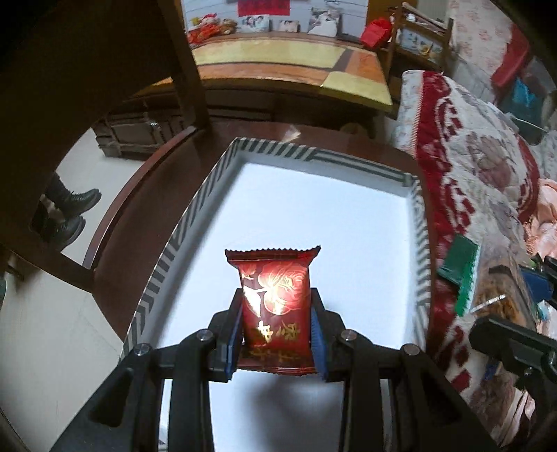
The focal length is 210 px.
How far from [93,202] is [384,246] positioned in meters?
1.252

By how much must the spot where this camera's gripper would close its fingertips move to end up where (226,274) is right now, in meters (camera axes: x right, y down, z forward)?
(-0.045, -0.002, 0.061)

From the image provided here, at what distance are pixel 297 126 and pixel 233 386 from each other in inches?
13.76

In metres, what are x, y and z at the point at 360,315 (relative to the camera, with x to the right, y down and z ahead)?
(0.075, 0.067, 0.168)

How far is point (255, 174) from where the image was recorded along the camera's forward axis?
25.1cm

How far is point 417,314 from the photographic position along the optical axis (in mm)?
143

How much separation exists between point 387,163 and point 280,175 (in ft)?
0.520

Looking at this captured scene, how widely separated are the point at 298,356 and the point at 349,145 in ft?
0.950

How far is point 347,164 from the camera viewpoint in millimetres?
222

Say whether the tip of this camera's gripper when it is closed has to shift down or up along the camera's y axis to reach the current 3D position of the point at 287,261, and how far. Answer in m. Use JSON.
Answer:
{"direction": "up", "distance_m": 0.023}

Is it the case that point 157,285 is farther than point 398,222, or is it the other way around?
point 398,222

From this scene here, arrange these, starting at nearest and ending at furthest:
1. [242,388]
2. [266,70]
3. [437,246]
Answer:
[242,388], [437,246], [266,70]

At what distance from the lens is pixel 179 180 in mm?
262

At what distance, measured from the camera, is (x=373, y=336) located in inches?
6.21

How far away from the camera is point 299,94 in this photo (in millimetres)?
422

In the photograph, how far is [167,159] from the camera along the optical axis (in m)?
0.286

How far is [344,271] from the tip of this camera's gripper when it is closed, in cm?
8.8

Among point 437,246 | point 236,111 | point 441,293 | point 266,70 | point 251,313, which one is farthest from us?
point 236,111

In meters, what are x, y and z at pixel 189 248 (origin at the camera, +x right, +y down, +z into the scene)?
(-0.085, 0.009, 0.198)

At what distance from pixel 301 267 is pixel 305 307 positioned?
0.067 ft

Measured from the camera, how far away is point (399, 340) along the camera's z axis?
6.00 inches

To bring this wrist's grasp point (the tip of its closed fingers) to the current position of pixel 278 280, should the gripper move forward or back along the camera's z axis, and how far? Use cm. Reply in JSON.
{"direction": "back", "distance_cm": 2.8}

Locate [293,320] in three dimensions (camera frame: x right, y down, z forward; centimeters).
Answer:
(0.8, 3.8, 9.5)

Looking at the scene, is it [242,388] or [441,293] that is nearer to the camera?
[242,388]

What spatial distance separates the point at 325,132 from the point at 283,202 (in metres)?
0.157

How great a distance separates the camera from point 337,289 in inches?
7.16
